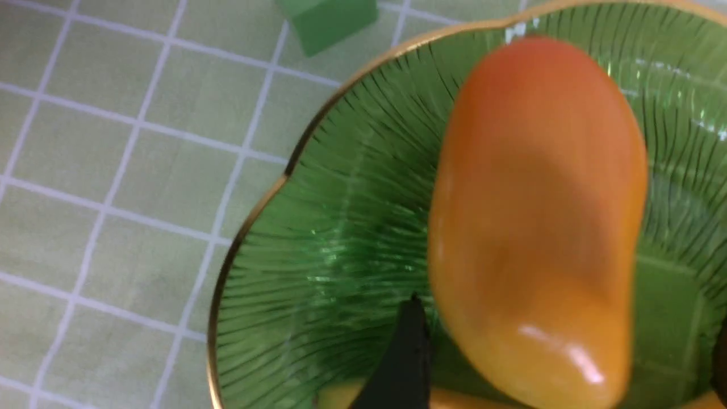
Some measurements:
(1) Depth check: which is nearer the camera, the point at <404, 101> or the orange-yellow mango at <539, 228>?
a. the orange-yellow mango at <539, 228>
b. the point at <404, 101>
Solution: a.
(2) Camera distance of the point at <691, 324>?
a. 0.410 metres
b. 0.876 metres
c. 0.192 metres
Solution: c.
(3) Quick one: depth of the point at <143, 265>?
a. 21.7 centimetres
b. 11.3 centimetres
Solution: a.
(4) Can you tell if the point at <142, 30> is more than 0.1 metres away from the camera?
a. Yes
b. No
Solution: a.
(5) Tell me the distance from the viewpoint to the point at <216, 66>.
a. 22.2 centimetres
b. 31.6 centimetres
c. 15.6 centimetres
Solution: a.
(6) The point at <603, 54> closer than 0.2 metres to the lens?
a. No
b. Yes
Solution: b.
